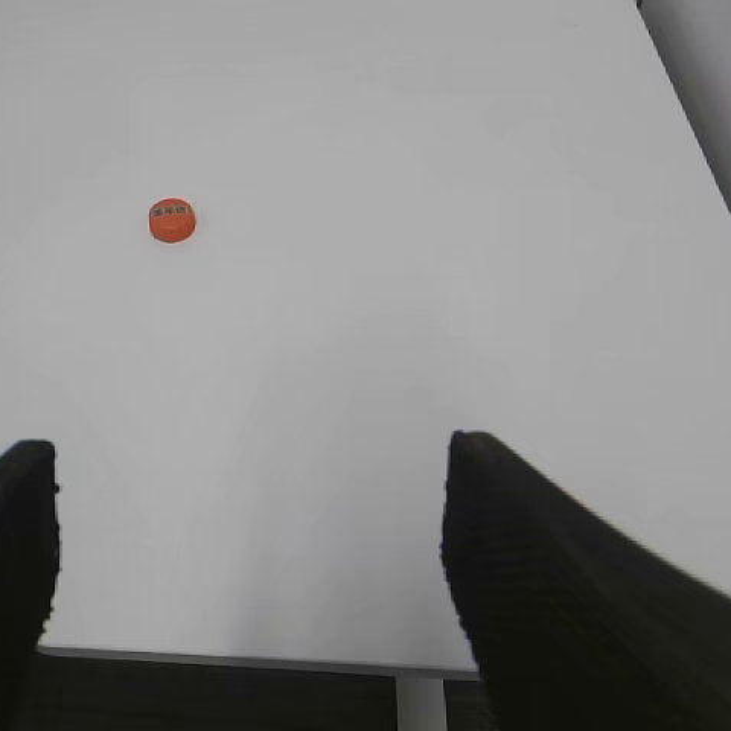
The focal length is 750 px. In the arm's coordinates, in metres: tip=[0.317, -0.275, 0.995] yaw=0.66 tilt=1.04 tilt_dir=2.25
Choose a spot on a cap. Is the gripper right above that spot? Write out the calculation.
Cap: at (169, 220)
Going straight down, the gripper lands at: (262, 729)
Gap right in the image ~ -0.053 m
Gap up in the image ~ 0.291 m
Image right, in the arm's axes = (cos(yaw), sin(yaw)) = (cos(0.66), sin(0.66)) = (0.790, 0.613)
Image up, in the arm's axes = (-sin(yaw), cos(yaw)) = (-0.613, 0.790)
Move = gap right * image right + gap up * image up = -0.053 * (0.790, 0.613) + 0.291 * (-0.613, 0.790) = (-0.220, 0.197) m
Goal = tip + move = (0.317, -0.275) + (-0.220, 0.197) = (0.097, -0.078) m
Length of the move = sqrt((-0.220)**2 + 0.197**2) = 0.295 m
Lined up (within 0.02 m)? 0.295 >= 0.02, so no
